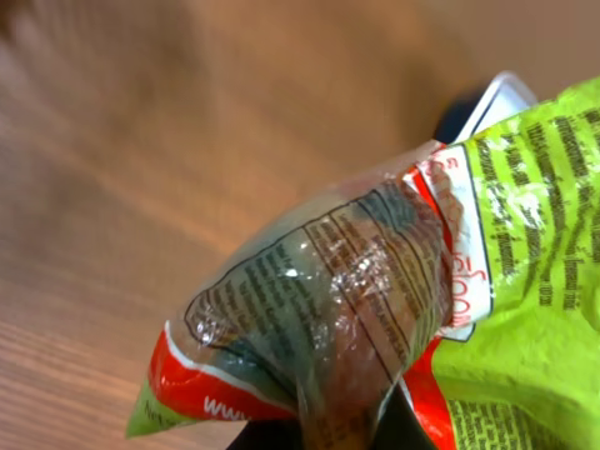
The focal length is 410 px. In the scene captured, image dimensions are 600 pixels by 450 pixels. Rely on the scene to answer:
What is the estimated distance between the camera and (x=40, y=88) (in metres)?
0.341

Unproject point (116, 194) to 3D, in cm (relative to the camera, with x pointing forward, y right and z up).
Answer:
(36.3, -15.6, 2.6)

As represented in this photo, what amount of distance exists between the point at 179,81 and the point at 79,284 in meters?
0.199

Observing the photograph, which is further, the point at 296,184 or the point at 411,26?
the point at 411,26

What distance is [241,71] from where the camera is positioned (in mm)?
417

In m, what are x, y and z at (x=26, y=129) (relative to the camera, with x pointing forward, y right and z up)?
(0.336, -0.212, 0.075)

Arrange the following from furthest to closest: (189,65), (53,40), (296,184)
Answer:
(296,184) → (189,65) → (53,40)

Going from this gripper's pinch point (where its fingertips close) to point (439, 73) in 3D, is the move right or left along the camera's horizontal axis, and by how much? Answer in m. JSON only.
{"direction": "right", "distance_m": 0.185}

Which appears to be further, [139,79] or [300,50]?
[300,50]

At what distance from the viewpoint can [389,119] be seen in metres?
0.502

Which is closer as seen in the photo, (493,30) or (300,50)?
(300,50)

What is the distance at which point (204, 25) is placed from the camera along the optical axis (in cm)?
40.2

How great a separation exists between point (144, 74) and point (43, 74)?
0.075 meters

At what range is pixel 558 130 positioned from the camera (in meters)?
0.093

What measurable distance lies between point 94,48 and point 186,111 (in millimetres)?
87

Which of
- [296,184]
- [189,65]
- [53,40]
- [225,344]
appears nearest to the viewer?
[225,344]

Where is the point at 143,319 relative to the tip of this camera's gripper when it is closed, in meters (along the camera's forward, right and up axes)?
(0.275, -0.145, -0.049)

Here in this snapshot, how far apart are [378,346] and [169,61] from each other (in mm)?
378

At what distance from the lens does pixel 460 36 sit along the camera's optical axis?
1.781 ft

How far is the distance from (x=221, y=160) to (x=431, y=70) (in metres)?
0.323

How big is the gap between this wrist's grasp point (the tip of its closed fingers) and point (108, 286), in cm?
31.4

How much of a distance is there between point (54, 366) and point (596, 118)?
391 mm

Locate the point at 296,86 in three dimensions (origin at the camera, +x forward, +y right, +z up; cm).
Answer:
(44.5, -0.2, 15.1)

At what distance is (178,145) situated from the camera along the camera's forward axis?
387 millimetres

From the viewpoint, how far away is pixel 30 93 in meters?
0.338

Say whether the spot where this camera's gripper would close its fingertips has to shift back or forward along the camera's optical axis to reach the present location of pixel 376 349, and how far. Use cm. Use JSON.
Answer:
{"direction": "back", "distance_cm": 1.7}

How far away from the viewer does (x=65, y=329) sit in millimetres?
344
